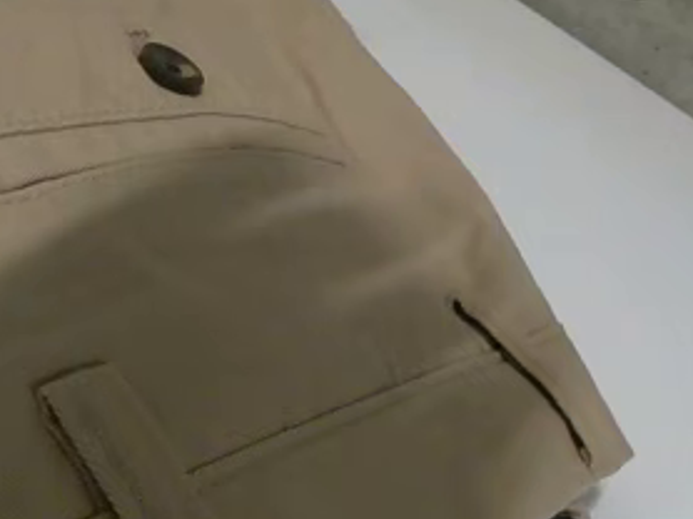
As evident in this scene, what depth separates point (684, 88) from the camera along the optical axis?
0.653m

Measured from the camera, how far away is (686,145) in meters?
0.589

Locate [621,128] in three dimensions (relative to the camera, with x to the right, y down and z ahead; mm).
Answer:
(153, -73, 549)

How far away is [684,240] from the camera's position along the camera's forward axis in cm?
45.2

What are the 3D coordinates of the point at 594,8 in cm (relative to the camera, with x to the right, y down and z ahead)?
(16.7, -16.9, 66.5)

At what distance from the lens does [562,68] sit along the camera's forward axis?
0.591m

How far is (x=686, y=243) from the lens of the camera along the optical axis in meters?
0.449

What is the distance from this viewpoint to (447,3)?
1.911 ft

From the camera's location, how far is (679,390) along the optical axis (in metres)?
0.328

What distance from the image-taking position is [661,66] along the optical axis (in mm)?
656

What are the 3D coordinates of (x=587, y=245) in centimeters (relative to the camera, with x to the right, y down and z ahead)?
(9.5, -0.5, 39.2)

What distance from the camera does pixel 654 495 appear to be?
0.272m
